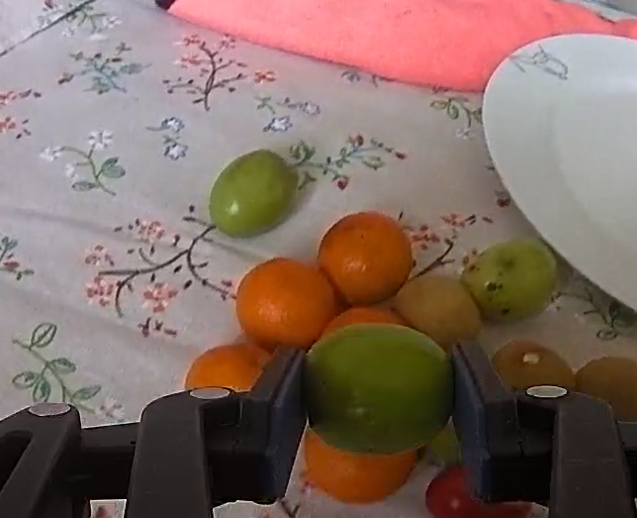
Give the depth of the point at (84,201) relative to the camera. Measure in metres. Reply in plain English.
In this image, the depth of the point at (84,201) is roughly 0.275 m.
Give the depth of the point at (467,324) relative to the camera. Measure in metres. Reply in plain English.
In this image, the depth of the point at (467,324) is roughly 0.239 m.
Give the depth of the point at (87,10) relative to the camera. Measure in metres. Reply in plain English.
In this image, the depth of the point at (87,10) is roughly 0.370 m.
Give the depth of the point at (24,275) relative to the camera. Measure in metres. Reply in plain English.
In this image, the depth of the point at (24,275) is roughly 0.251 m.
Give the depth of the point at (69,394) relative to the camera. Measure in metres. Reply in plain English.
In this image, the depth of the point at (69,394) is roughly 0.226 m.
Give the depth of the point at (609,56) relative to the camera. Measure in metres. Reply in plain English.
In this image, the depth of the point at (609,56) is roughly 0.367 m.
